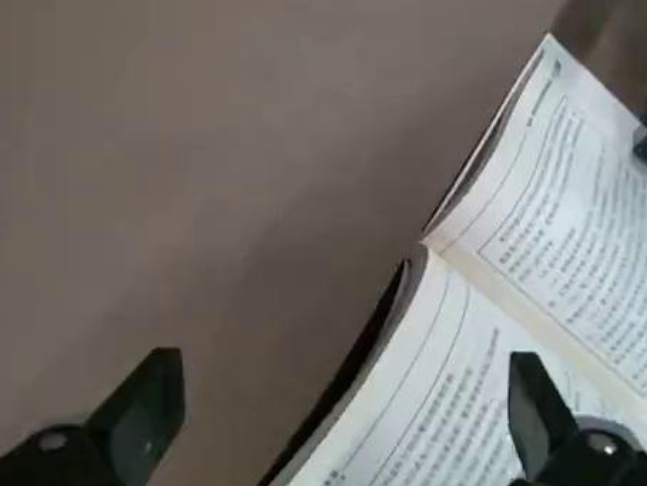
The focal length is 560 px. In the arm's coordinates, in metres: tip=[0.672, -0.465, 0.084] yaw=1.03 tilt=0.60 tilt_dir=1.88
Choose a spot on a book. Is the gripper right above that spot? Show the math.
Book: at (604, 272)
Where the gripper would land: (279, 358)
Offset right in the image ≈ 0.159 m
Offset up in the image ≈ 0.042 m
Image right, in the arm's axes = (cos(yaw), sin(yaw)) = (cos(1.03), sin(1.03)) = (0.515, 0.857)
Image up, in the arm's axes = (-sin(yaw), cos(yaw)) = (-0.857, 0.515)
Move = offset right × image right + offset up × image up = 0.159 × (0.515, 0.857) + 0.042 × (-0.857, 0.515) = (0.046, 0.158) m
Target = tip + move = (0.672, -0.465) + (0.046, 0.158) = (0.718, -0.307) m
Length of the move = √(0.046² + 0.158²) = 0.165 m
Lined up (within 0.02 m)? 0.165 ≥ 0.02, so no
